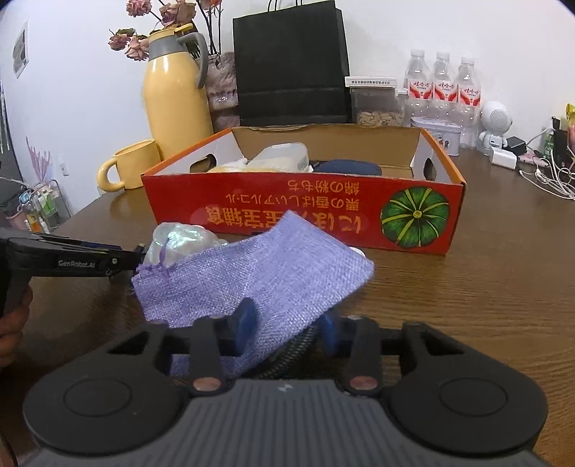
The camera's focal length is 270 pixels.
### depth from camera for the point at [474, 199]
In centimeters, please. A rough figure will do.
Roughly 30 cm

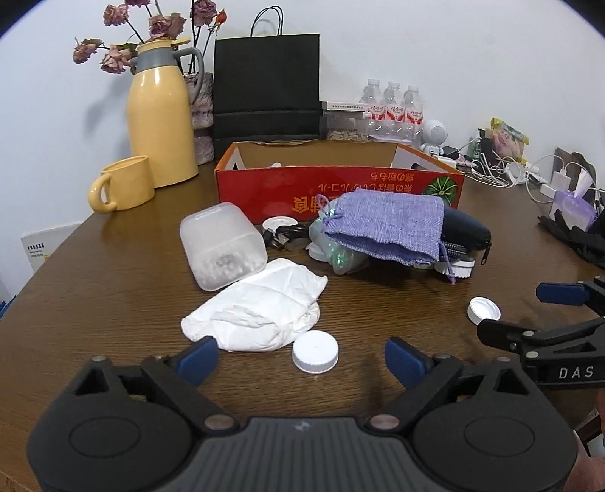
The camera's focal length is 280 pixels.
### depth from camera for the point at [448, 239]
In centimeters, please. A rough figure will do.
Roughly 23 cm

